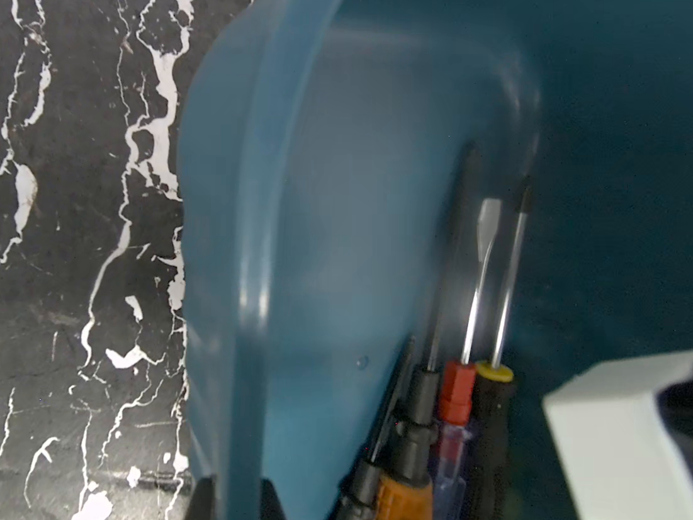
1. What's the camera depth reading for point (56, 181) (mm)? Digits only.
155
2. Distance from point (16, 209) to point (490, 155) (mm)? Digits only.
198
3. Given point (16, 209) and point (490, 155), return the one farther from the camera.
point (490, 155)
